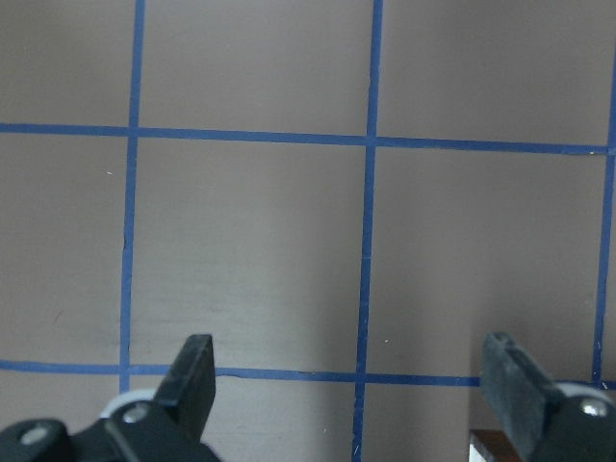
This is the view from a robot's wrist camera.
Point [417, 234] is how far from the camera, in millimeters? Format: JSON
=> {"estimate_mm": 452}
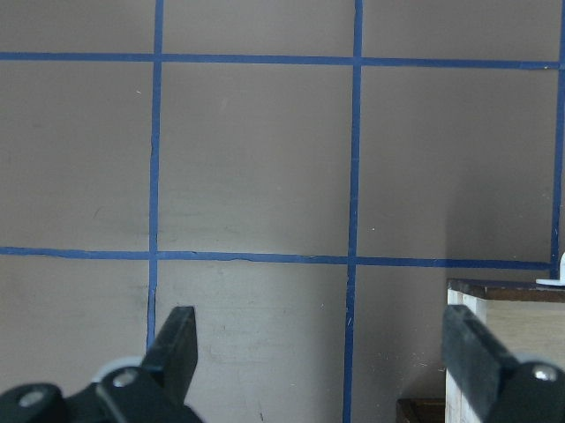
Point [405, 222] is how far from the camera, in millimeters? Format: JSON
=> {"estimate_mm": 490}
